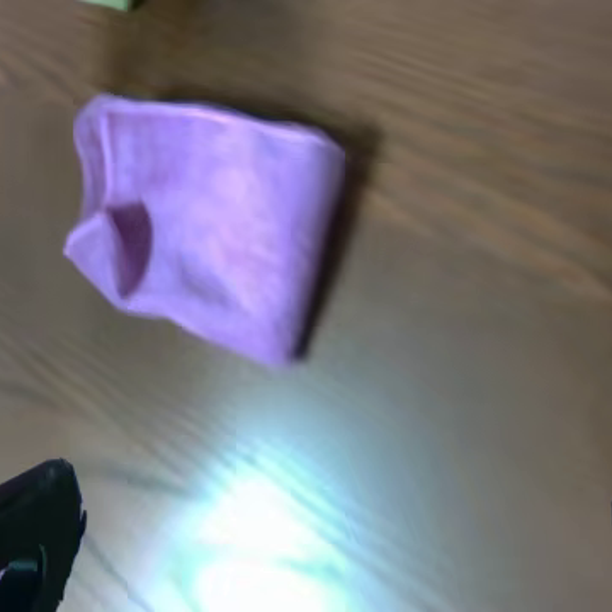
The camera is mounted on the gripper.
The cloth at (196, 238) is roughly 11 cm across.
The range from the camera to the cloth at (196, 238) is 30 cm.
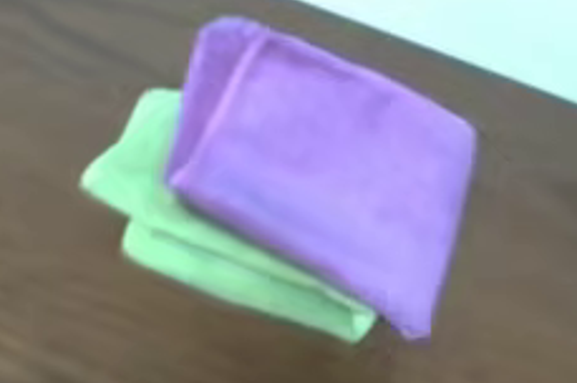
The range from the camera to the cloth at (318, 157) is 40 cm.
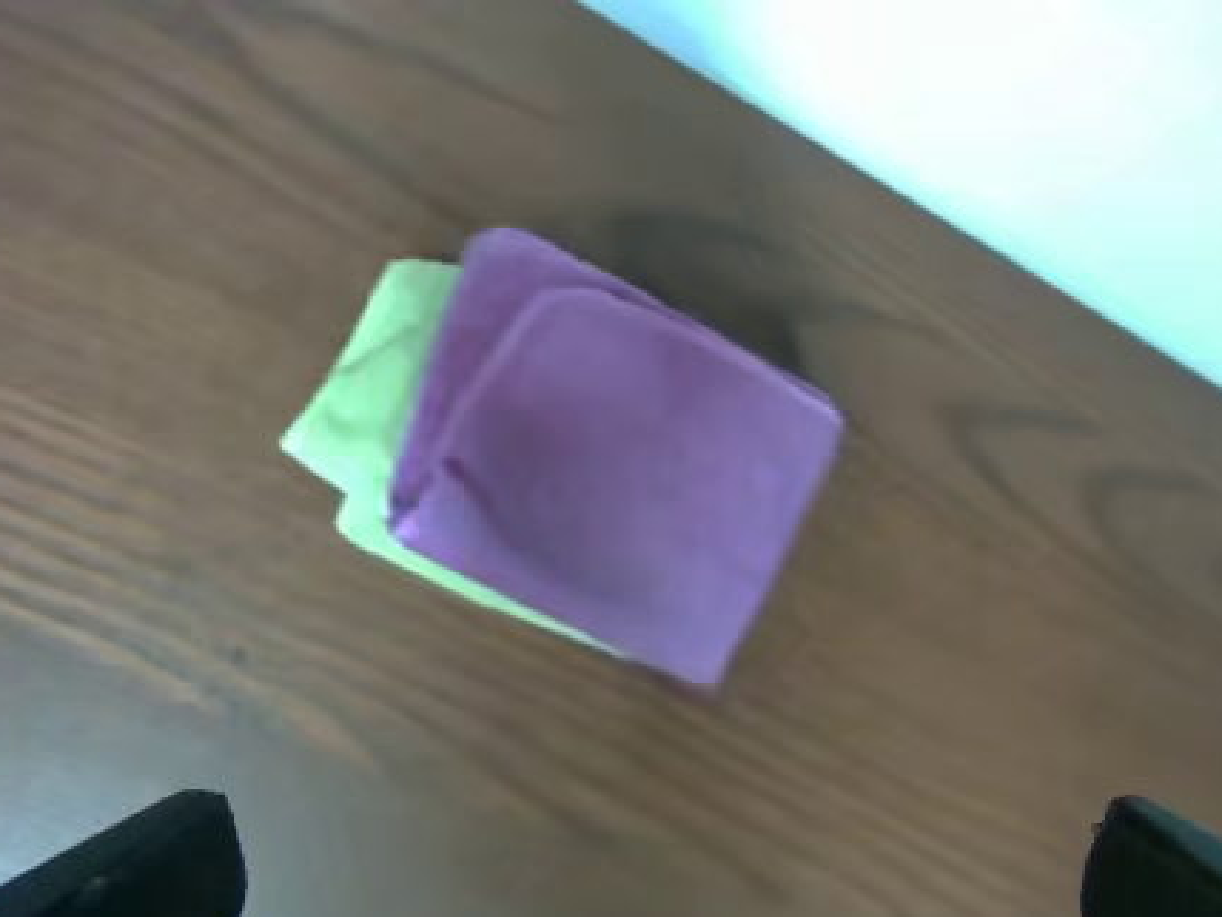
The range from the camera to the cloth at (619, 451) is 33 cm.
